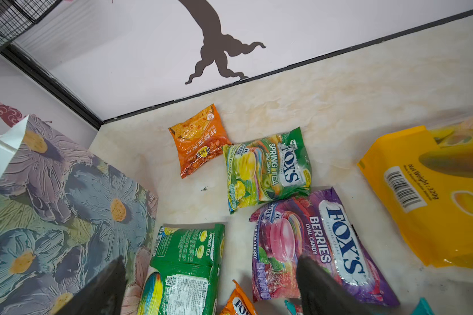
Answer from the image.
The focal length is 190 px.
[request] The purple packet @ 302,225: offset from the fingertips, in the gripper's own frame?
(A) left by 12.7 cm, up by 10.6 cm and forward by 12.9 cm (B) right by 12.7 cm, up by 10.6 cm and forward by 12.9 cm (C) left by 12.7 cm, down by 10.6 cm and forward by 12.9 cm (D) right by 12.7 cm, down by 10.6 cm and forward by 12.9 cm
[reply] (D) right by 12.7 cm, down by 10.6 cm and forward by 12.9 cm
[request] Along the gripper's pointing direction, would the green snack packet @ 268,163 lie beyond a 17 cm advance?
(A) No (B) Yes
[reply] (B) Yes
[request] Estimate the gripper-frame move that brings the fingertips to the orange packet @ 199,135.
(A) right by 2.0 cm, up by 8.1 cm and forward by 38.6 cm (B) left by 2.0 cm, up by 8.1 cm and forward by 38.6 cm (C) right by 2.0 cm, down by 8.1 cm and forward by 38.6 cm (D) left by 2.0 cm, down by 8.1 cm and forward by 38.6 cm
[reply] (D) left by 2.0 cm, down by 8.1 cm and forward by 38.6 cm
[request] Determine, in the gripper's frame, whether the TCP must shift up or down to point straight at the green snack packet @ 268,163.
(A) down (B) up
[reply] (A) down
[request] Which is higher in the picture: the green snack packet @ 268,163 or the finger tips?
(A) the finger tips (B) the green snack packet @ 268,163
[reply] (B) the green snack packet @ 268,163
